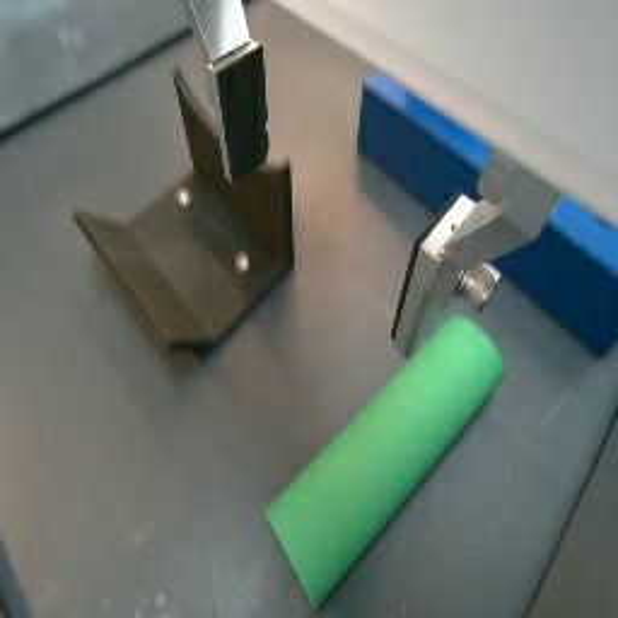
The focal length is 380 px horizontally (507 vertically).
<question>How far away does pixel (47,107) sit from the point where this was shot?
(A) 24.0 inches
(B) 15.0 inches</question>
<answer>(B)</answer>
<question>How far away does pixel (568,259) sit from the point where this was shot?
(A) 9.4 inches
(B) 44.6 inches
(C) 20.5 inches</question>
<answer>(A)</answer>
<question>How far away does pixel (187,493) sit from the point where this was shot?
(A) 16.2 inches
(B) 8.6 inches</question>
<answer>(B)</answer>
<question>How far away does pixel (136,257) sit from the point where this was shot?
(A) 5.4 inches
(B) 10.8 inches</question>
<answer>(B)</answer>
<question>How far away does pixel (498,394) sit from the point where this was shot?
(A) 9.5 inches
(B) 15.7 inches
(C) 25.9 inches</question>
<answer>(A)</answer>
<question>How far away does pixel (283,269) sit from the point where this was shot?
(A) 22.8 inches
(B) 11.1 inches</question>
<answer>(B)</answer>
